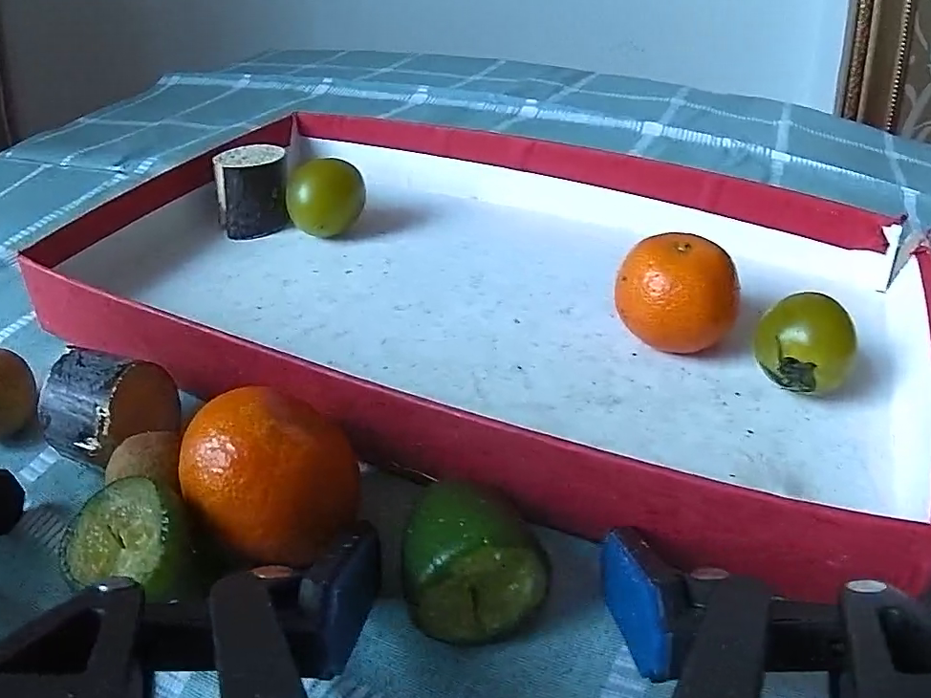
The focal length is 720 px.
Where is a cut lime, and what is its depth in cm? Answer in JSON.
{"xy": [475, 560], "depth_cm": 13.9}
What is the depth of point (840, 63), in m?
0.682
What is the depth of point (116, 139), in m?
0.453
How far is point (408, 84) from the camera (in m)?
0.513
